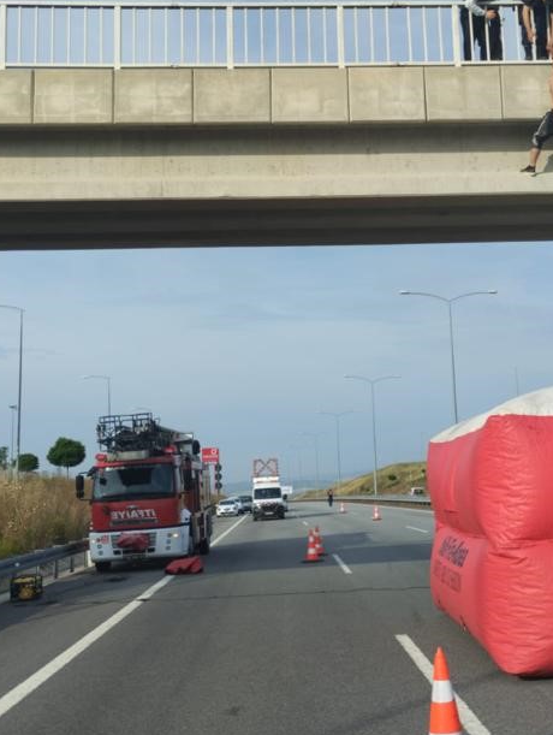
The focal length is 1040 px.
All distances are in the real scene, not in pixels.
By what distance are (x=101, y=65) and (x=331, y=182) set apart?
129 inches

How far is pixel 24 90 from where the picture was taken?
42.2 ft

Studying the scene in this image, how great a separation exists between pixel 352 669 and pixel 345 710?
1651 mm

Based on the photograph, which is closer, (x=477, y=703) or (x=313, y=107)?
(x=477, y=703)

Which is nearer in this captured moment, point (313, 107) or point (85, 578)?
point (313, 107)

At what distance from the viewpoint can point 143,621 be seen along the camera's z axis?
1333 cm

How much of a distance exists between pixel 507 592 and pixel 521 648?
45 cm

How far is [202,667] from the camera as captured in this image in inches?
384

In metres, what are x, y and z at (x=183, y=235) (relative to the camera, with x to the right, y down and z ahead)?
(-1.35, -1.93, 15.21)

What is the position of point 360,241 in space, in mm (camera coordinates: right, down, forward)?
(1267, -1916, 15659)

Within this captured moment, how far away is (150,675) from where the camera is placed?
9.38 meters

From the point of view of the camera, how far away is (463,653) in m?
9.84

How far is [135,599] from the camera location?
16.1 metres

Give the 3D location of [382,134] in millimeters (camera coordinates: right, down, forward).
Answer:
(1367, -3001, 13210)

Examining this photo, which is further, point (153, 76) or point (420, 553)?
point (420, 553)

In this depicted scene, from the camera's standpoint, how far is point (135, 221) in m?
14.6

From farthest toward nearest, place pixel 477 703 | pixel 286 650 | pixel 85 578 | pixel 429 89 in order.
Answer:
pixel 85 578 → pixel 429 89 → pixel 286 650 → pixel 477 703

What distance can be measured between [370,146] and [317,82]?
3.43ft

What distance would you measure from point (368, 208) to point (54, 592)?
8.70 meters

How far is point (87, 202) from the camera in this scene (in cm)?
1303

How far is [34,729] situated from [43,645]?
4176 millimetres

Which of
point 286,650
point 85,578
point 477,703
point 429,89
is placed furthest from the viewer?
point 85,578

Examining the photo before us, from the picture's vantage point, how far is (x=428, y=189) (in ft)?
42.7
